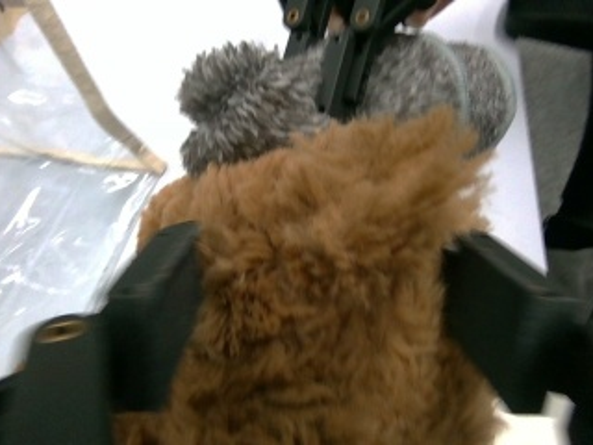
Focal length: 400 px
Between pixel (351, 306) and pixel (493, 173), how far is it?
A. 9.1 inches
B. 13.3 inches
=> A. 9.1 inches
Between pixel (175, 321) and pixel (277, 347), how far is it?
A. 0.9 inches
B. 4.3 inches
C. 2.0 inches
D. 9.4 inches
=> A. 0.9 inches
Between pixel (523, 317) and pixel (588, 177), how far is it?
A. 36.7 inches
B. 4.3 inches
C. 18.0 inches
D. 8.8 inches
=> C. 18.0 inches
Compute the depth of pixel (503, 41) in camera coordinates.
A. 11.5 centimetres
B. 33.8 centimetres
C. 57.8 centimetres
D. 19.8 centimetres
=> B. 33.8 centimetres
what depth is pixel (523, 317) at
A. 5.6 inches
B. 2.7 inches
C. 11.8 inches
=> B. 2.7 inches
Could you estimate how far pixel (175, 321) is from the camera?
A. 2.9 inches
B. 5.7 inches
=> A. 2.9 inches
